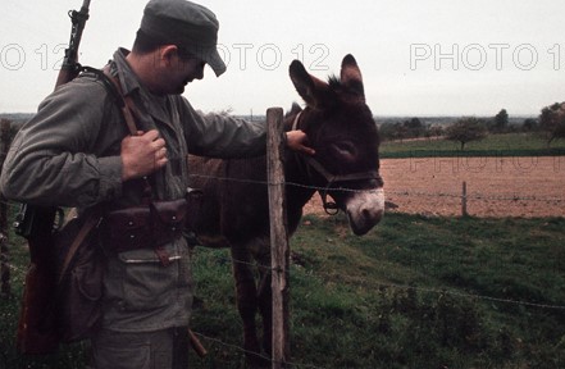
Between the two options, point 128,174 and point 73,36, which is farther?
point 73,36

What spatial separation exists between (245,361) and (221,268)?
11.2 feet

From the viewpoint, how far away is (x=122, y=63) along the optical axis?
96.2 inches

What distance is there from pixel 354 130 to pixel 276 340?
1.78 m

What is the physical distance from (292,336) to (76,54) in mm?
3990

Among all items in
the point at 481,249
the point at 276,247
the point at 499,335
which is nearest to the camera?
the point at 276,247

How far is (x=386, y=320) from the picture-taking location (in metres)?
6.28

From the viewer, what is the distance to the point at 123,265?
92.2 inches

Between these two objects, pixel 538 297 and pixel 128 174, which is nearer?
pixel 128 174

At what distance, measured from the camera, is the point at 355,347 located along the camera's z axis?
561 cm

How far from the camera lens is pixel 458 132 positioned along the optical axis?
1810 inches

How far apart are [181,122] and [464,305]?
18.2 feet

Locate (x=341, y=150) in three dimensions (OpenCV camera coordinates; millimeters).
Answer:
(456, -263, 3766)

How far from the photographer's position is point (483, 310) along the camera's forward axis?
8008mm

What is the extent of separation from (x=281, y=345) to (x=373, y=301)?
3.95m

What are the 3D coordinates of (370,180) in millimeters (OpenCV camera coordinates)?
(663, -33, 3648)

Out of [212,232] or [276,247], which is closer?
[276,247]

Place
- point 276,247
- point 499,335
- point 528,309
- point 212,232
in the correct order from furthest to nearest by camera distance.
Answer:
point 528,309 > point 499,335 > point 212,232 > point 276,247

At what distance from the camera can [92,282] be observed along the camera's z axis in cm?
231

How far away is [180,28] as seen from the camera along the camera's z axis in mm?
2386

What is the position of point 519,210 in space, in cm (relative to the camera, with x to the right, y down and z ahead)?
(976, 108, 2004)

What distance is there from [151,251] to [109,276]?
233 millimetres

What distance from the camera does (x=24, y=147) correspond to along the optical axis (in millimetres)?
2041
